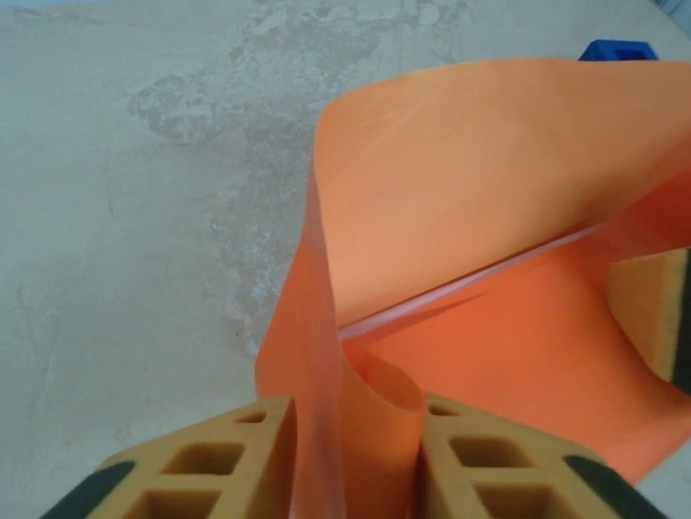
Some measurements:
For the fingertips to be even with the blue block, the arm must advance thirty-four centimetres.
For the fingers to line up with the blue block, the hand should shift twenty-two centimetres right.
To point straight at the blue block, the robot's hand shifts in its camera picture up.
